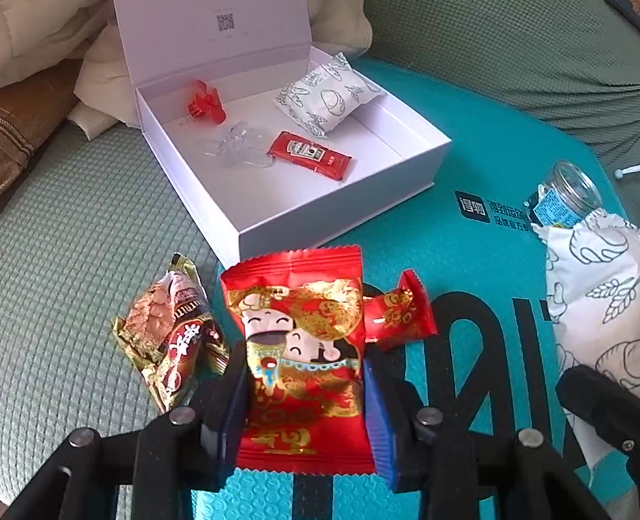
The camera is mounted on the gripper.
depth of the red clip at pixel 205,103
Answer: about 12.4 inches
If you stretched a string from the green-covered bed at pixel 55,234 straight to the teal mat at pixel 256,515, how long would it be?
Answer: about 10.6 inches
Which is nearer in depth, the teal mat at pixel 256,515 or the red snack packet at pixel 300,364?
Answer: the red snack packet
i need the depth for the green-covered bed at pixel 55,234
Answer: about 9.2 inches
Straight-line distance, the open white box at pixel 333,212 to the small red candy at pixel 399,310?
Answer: about 3.3 inches
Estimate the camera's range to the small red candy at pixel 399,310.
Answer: about 8.7 inches
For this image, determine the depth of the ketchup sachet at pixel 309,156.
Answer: about 12.2 inches
